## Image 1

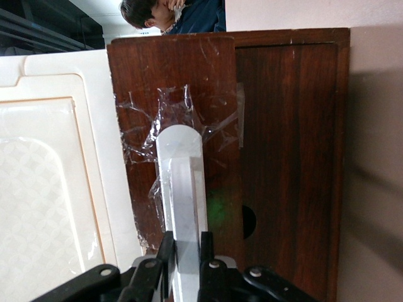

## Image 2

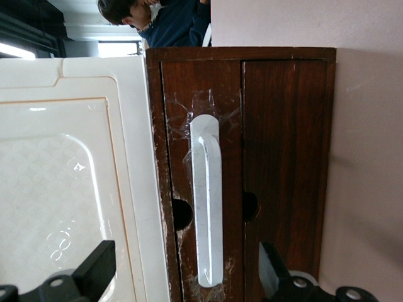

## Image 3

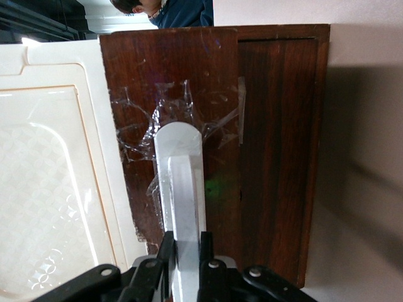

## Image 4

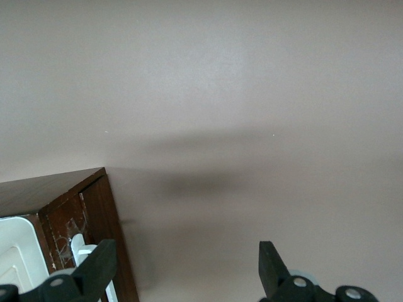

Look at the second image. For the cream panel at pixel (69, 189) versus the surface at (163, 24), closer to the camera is the cream panel at pixel (69, 189).
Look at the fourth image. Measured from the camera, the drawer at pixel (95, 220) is 17 inches away.
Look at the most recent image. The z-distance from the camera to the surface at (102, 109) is 19 inches.
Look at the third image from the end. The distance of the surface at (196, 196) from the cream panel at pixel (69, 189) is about 5 inches.
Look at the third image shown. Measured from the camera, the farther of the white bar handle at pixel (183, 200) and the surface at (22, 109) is the surface at (22, 109).
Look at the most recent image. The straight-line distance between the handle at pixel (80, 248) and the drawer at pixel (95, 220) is 3 inches.
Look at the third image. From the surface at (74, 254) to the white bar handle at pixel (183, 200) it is 9 inches.
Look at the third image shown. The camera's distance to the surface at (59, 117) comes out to 10 inches.
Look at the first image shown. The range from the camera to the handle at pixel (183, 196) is 6 inches.
